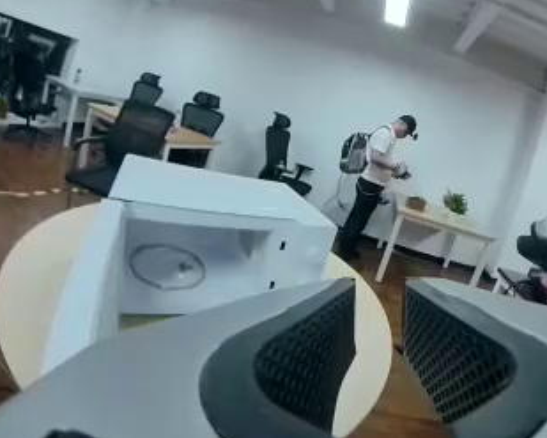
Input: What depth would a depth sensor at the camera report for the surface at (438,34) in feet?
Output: Somewhere near 7.3 feet.
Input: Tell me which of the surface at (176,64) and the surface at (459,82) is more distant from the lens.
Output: The surface at (176,64) is farther.
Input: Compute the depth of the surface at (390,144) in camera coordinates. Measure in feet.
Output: The depth is 7.0 feet.
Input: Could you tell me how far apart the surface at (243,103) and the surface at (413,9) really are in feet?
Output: approx 8.1 feet
